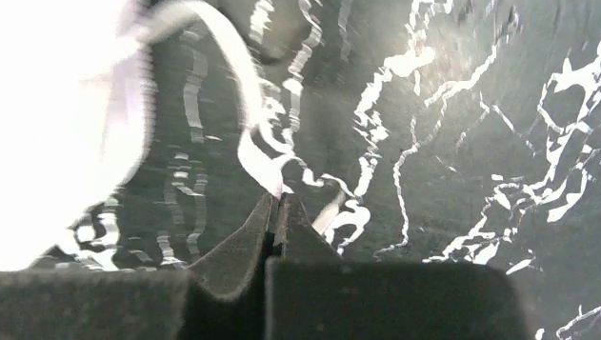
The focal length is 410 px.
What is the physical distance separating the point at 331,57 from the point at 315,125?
0.128 ft

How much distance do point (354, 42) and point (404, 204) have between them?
10.2 centimetres

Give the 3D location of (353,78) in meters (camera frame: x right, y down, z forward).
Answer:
(0.027, -0.047, 0.211)

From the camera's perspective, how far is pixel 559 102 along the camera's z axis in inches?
8.07

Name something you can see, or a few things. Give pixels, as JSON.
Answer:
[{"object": "thin white lace", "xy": [256, 158]}, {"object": "shoe", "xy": [10, 64]}]

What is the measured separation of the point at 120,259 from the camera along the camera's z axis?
0.997 ft

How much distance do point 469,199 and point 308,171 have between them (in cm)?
9.6

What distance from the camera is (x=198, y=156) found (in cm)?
24.8

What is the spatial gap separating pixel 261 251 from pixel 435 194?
177mm

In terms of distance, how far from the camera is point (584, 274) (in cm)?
26.1

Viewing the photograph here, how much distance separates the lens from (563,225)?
244mm

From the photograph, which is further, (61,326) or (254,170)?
(254,170)

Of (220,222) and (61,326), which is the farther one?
(220,222)

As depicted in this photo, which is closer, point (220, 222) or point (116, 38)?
point (116, 38)

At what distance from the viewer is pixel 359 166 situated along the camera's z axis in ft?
0.782

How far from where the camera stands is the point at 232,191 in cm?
25.9

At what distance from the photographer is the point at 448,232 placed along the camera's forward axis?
257mm

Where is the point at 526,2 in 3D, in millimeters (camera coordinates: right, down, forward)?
(102, -76, 182)
